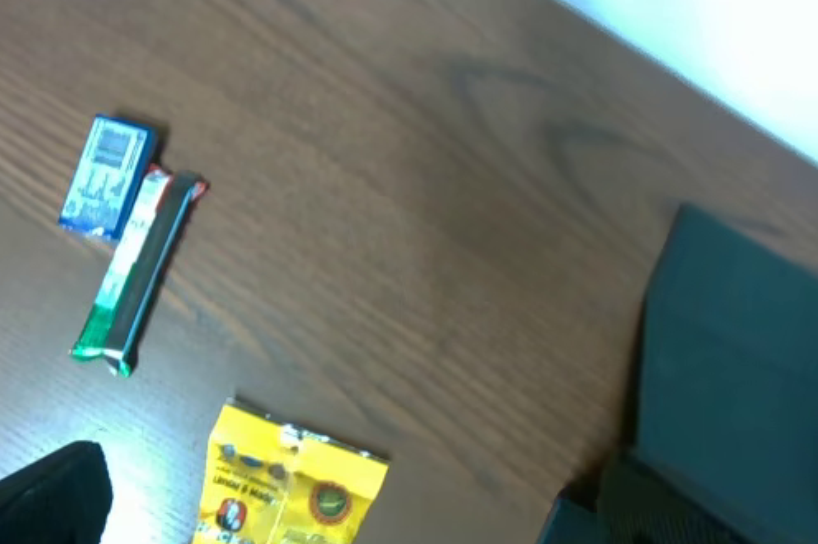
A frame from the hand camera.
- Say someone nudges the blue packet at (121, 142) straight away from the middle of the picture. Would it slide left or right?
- Left.
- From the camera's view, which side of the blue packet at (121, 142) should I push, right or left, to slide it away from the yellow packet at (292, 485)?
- Right.
